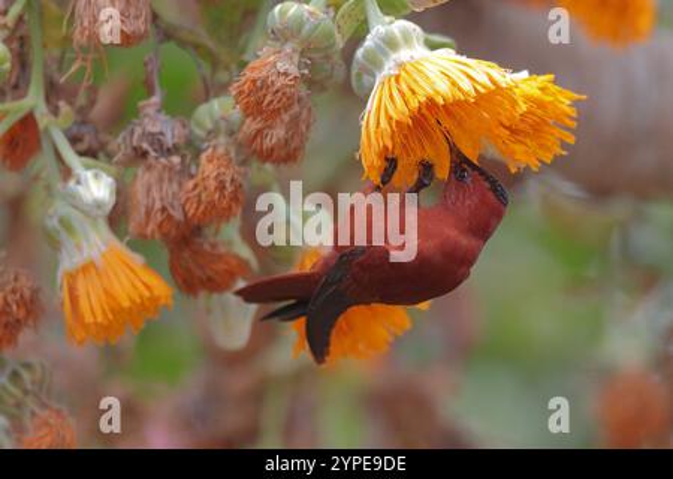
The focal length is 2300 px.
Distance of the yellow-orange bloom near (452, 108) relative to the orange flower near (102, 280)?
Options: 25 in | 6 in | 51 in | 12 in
6 in
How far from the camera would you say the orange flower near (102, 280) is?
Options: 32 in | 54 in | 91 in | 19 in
32 in
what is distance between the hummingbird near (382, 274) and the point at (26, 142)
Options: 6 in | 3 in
6 in
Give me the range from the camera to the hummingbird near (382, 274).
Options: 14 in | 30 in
30 in
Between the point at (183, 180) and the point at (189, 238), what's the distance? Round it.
1 in
